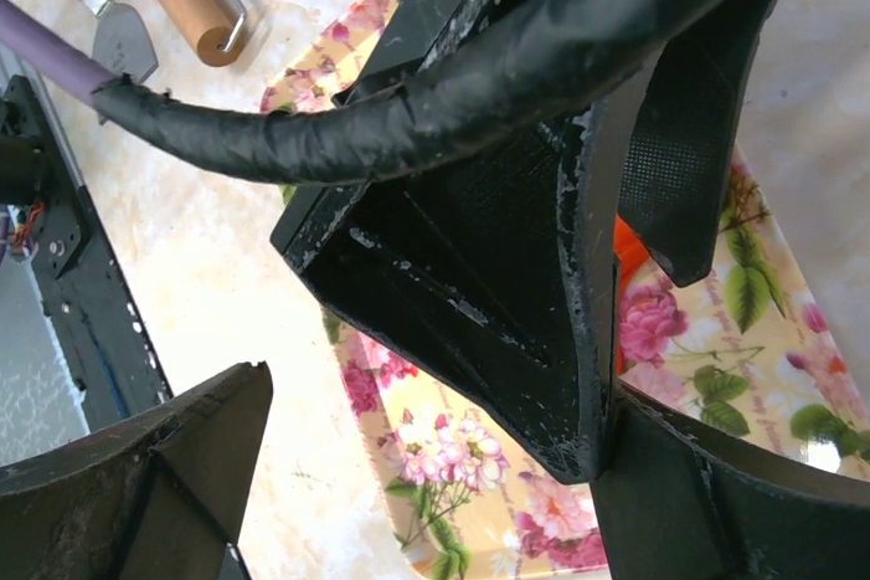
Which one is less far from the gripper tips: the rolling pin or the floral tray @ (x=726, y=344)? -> the floral tray
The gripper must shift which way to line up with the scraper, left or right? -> left
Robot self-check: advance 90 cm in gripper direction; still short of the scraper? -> nope
